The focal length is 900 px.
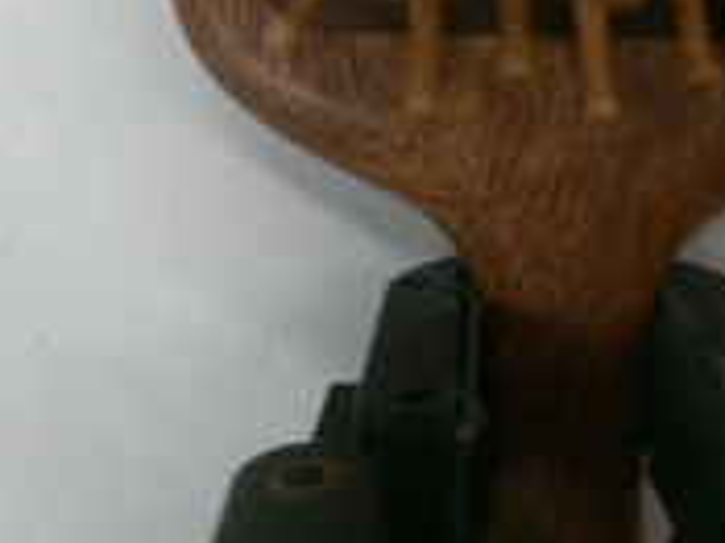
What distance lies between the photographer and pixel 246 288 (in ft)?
0.348

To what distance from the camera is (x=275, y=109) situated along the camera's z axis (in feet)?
0.256

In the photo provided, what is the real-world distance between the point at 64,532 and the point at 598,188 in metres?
0.077

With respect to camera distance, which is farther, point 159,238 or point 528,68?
point 159,238

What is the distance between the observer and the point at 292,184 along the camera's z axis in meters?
0.104

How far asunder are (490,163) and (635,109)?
13 millimetres

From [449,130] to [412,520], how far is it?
3.2 cm

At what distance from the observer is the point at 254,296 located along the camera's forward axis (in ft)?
0.348

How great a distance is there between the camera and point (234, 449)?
0.109m

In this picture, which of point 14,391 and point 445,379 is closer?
point 445,379

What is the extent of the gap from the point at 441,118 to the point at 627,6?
1.8cm

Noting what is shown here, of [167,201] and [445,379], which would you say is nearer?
[445,379]

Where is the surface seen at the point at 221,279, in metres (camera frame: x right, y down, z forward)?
(-0.016, 0.001, 0.106)

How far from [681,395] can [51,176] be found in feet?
0.238

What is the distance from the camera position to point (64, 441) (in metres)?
0.111

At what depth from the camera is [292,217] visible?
105mm

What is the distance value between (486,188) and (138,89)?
0.046 meters

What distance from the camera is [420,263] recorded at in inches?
4.10

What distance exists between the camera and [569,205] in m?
0.077

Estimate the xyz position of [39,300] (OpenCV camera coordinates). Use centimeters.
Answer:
(-3.7, 0.3, 10.8)

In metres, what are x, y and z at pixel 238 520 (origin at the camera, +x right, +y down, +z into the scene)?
(-0.008, 0.017, 0.064)
